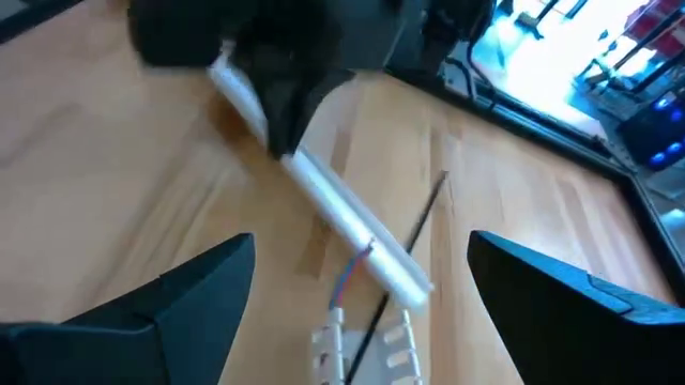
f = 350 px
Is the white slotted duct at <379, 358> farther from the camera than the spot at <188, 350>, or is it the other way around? white slotted duct at <379, 358>
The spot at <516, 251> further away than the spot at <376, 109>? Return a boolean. False
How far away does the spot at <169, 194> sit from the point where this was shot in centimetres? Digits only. 24
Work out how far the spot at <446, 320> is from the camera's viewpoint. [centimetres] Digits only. 27
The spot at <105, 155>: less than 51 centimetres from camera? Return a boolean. True
